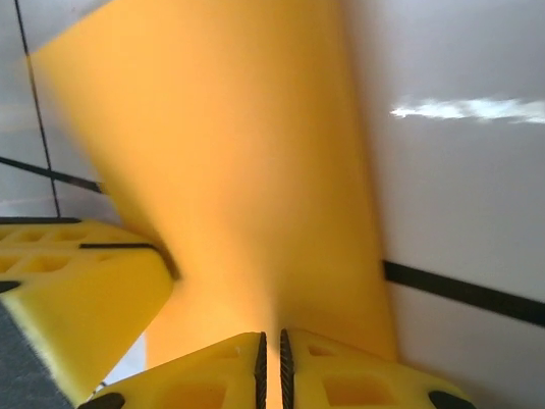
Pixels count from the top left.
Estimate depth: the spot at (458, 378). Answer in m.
about 0.069 metres

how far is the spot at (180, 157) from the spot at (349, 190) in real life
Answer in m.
about 0.044 metres

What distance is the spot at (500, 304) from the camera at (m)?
about 0.062 metres

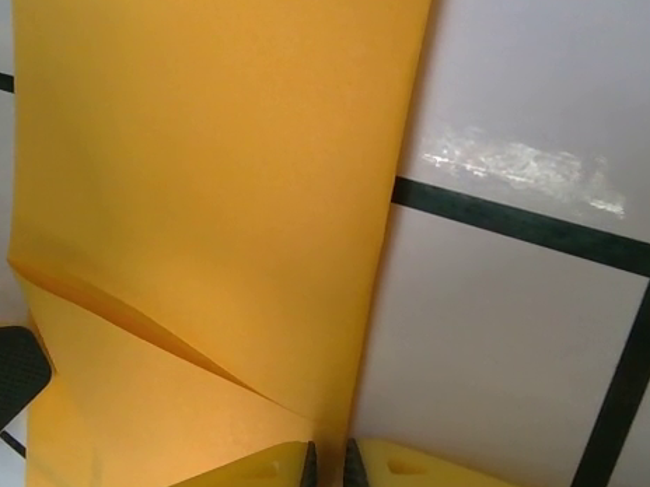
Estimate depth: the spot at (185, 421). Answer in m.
about 0.112 metres

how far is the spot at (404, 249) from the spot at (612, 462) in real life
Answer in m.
about 0.040 metres

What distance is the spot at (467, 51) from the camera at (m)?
about 0.074 metres

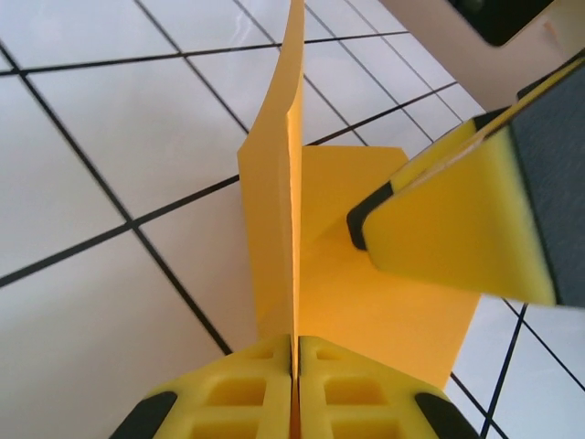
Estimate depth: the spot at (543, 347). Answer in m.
about 0.270 metres

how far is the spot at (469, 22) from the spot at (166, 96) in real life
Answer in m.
about 0.167 metres

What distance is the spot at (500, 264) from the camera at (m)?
about 0.072 metres

